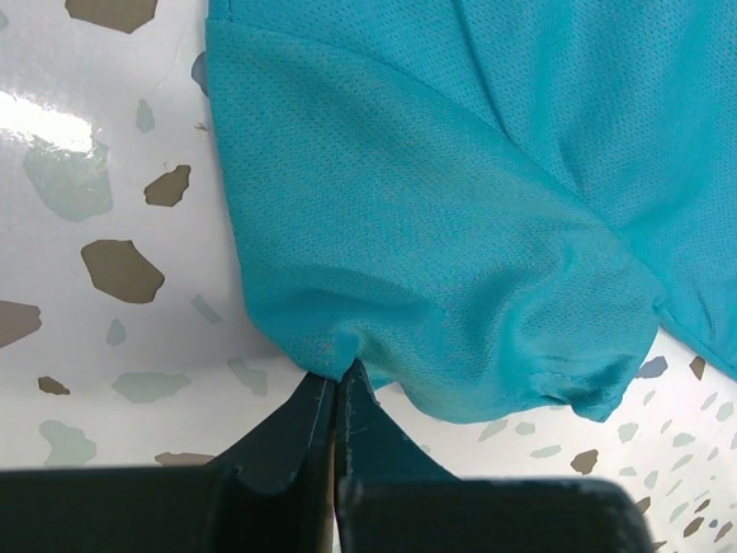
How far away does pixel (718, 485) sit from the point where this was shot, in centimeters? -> around 29.7 cm
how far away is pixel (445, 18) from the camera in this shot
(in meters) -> around 0.124 m
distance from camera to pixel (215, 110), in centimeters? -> around 11.5 cm
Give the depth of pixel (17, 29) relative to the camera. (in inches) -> around 3.9 in
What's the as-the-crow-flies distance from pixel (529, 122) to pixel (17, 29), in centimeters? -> around 12.5 cm
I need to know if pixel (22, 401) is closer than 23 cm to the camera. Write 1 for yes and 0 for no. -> 1
